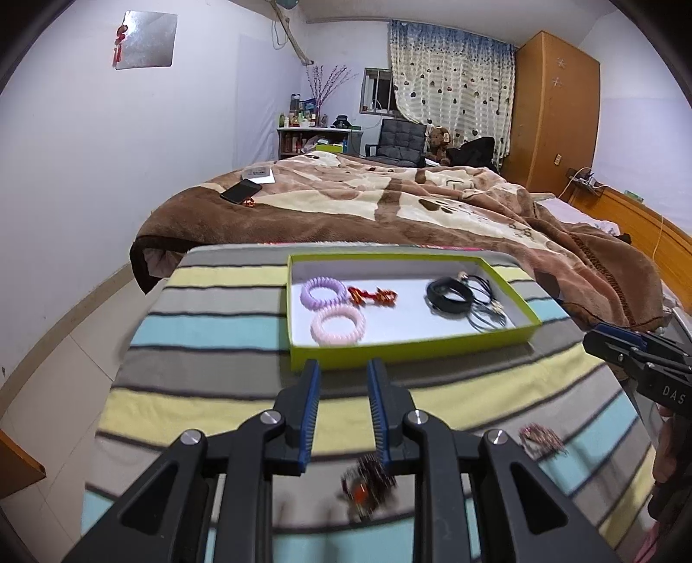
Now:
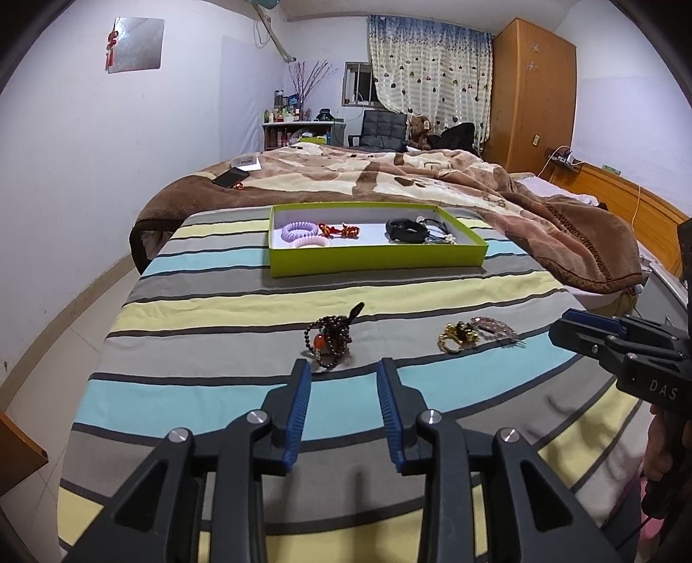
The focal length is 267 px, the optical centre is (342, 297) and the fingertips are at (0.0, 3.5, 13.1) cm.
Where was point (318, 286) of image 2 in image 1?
[351, 390]
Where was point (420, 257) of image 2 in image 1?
[470, 345]
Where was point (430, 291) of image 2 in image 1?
[480, 393]
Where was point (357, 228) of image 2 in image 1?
[394, 292]
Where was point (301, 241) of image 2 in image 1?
[327, 312]
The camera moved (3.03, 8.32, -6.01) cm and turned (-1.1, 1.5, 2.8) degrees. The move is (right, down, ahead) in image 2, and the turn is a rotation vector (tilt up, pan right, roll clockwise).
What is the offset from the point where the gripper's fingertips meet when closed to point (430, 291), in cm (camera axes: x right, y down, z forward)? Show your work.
Same point in image 1: (480, 393)
Lens distortion: too large to triangulate
Estimated depth ≈ 27.2 cm
Right of the camera ≈ 9.3 cm
Down from the camera ≈ -0.6 cm
From the fingertips = (right, down, depth) − fingertips = (9.3, -0.6, 27.2) − (0.0, 3.5, 13.1) = (9.3, -4.1, 14.1) cm
Would the fingertips close on that exact spot? no
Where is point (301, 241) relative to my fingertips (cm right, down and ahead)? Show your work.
Same point in image 1: (327, 312)
Lens distortion: small
With the camera's turn undone = (327, 312) rotated by (1.1, -1.5, -2.8) degrees = (321, 308)
Shift in y = 308 − 241 = 67 px
Pixels from centre = 308 − 297 = 11 px
Depth = (focal length × move down − pixels from centre × move ahead) ÷ shift = (267 × 8.32 − 11 × (-6.01)) ÷ 67 = (2221.44 − (-66.11)) ÷ 67 = 2287.55 ÷ 67 = 34.1 cm
Right of the camera ≈ -5.4 cm
Down from the camera ≈ -7.4 cm
From the fingertips = (right, down, depth) − fingertips = (-5.4, -7.4, 34.1) − (0.0, 3.5, 13.1) = (-5.4, -10.9, 21.0) cm
Would the fingertips close on that exact spot? no
